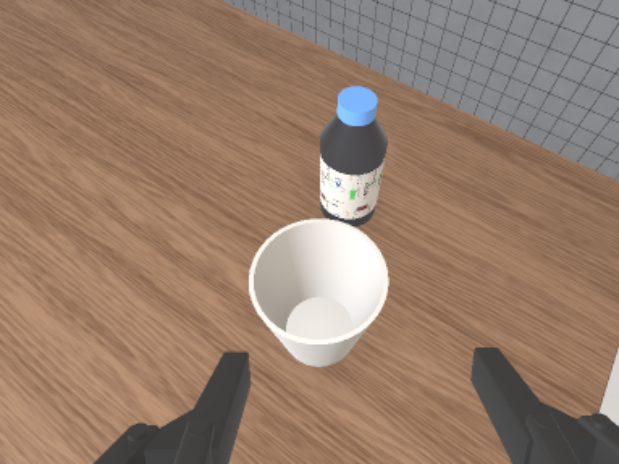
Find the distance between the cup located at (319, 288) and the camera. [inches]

13.7

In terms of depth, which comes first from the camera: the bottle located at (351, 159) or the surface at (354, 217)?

bottle located at (351, 159)

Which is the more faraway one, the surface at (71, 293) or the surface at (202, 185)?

surface at (202, 185)

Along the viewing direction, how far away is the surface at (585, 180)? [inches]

16.8

